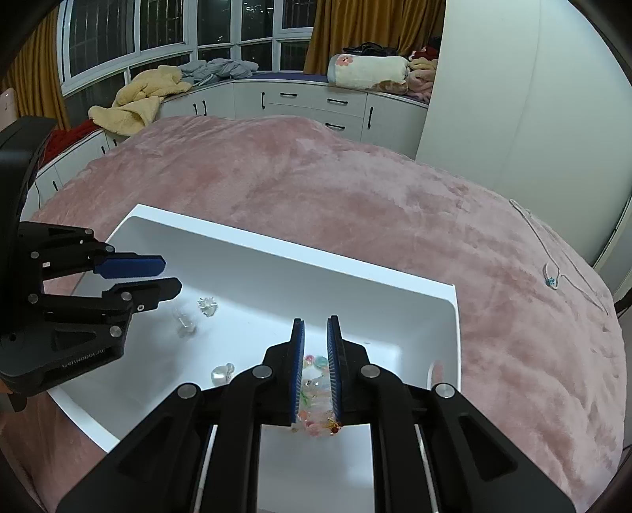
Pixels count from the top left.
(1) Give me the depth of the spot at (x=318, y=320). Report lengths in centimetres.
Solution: around 22.1 centimetres
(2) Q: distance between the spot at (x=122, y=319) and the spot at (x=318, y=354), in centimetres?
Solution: around 17.3 centimetres
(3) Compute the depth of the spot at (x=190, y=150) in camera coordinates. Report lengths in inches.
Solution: around 15.7 inches
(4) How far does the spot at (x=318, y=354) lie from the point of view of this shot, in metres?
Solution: around 0.221 metres
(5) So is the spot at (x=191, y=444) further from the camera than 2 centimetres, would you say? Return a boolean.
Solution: true
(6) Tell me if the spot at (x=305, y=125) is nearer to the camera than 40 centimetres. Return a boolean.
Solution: false
